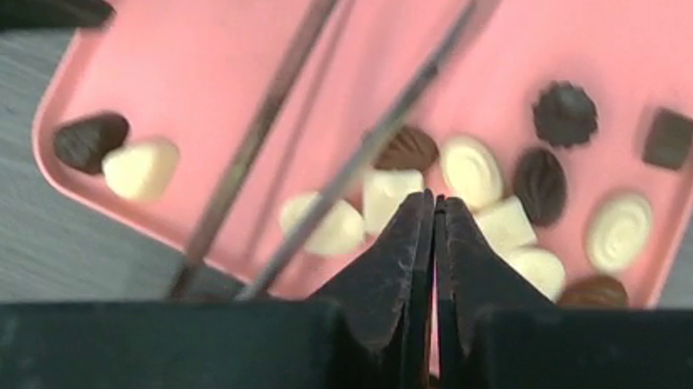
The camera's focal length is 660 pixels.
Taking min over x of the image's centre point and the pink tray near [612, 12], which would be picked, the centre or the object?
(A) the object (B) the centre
B
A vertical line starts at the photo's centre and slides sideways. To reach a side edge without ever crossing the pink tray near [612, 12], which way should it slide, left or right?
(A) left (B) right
A
